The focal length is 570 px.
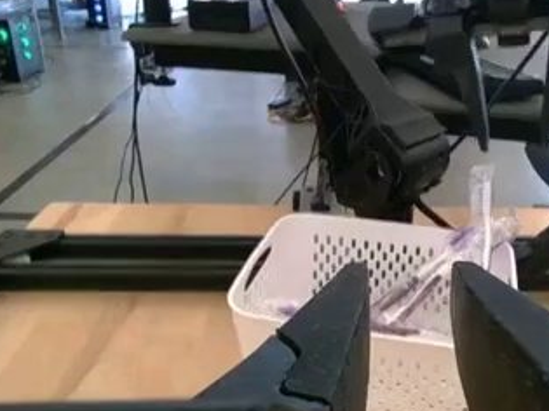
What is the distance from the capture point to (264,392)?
6.2 centimetres

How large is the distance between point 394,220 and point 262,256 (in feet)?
0.44

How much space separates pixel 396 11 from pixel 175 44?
65.5 centimetres

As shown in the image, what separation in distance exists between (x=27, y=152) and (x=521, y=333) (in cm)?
345.7

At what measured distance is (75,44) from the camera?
551.6cm

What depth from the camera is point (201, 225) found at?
0.66m

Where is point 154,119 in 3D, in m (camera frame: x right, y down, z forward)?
(-0.748, -0.552, 3.713)

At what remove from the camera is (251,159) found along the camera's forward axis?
3.09 m

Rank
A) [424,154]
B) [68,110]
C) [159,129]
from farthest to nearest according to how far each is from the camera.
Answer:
1. [68,110]
2. [159,129]
3. [424,154]

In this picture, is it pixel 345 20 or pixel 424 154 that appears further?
pixel 345 20

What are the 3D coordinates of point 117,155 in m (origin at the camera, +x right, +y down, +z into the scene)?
(-0.825, -0.270, 3.164)

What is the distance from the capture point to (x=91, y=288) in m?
0.55

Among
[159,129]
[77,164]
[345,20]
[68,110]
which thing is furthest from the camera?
[68,110]

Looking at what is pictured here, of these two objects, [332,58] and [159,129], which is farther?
[159,129]

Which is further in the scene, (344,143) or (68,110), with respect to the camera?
(68,110)

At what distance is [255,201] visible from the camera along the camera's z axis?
2646 millimetres

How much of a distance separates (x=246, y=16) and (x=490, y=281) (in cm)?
91.5

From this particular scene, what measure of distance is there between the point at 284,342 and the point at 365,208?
0.44 m

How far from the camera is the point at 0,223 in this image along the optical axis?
8.203ft

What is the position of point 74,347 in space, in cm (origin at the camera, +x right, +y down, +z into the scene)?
(-15.6, 11.2, 47.6)

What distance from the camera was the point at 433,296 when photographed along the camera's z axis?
0.42 meters

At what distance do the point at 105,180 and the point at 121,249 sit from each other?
2.40 m

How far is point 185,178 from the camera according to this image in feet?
9.47
